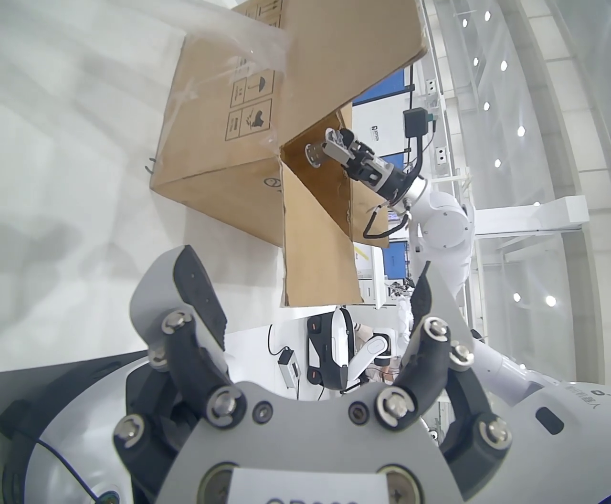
Is the point at (208,57) nearer the camera than the box at (238,157), or is it the reverse?
The box at (238,157) is closer to the camera.
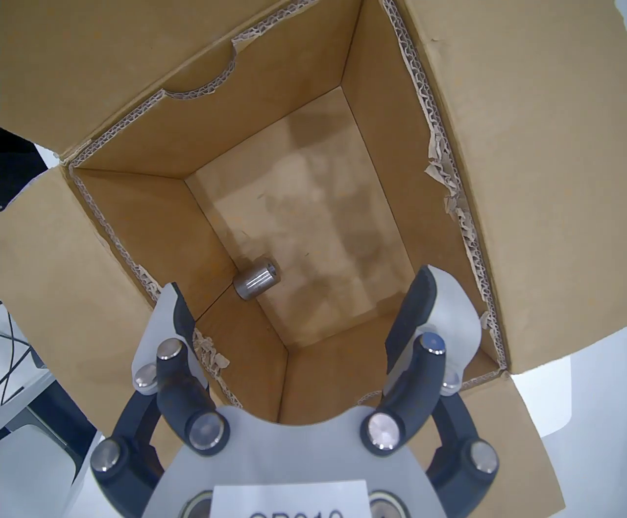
Is the small metal cylinder at (257,283) nearer the camera than the point at (400,115), or is it the reverse?
The point at (400,115) is closer to the camera.
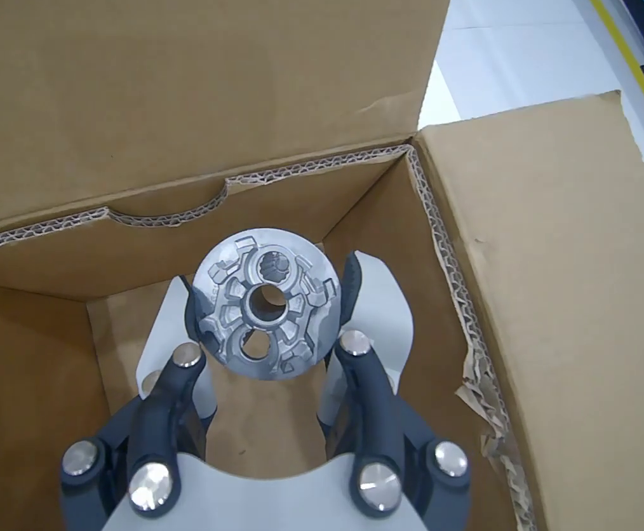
Is the bare box floor at (263,436) nearer the camera than the box wall at (137,87), or is it the reverse?
The box wall is closer to the camera.
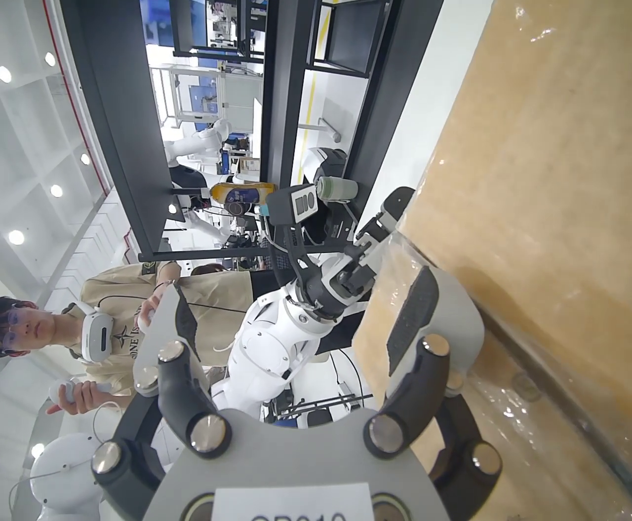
Is the point at (101,281) nearer the camera than the taped box at (533,172), or is it the reverse?
The taped box at (533,172) is closer to the camera.
